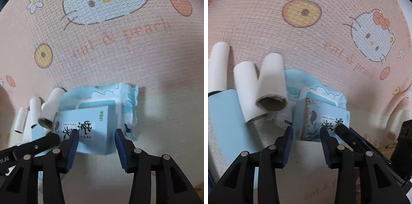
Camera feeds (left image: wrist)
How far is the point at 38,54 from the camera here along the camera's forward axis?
19.3 centimetres

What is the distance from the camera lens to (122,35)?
14.1 cm

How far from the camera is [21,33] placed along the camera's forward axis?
0.493ft

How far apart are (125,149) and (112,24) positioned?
0.584 ft

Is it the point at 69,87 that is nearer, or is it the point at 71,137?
the point at 71,137

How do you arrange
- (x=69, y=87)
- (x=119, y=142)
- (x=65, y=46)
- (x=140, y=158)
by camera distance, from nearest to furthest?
(x=140, y=158) < (x=119, y=142) < (x=65, y=46) < (x=69, y=87)

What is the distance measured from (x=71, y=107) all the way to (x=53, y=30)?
0.170 meters

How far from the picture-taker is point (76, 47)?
176 millimetres

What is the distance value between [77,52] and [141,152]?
0.650 ft

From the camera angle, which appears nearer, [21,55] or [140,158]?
[140,158]

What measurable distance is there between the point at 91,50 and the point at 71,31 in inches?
2.23

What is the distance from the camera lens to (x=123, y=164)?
0.075m

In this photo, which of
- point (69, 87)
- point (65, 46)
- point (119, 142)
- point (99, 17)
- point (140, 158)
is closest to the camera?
point (140, 158)

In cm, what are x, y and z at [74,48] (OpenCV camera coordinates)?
(-5.4, -10.7, 17.9)

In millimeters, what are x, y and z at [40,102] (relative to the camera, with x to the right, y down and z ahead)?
(-204, 0, 293)

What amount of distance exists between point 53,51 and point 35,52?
0.057m

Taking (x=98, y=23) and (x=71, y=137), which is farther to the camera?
(x=98, y=23)

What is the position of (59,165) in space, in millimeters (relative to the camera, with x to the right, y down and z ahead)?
(-32, 48, 62)

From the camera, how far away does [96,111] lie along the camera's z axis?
12.9 centimetres

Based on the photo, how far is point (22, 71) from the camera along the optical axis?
0.755 feet

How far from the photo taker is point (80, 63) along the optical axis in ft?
0.648

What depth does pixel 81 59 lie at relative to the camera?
0.628ft

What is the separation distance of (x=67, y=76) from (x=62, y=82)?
1.06 inches
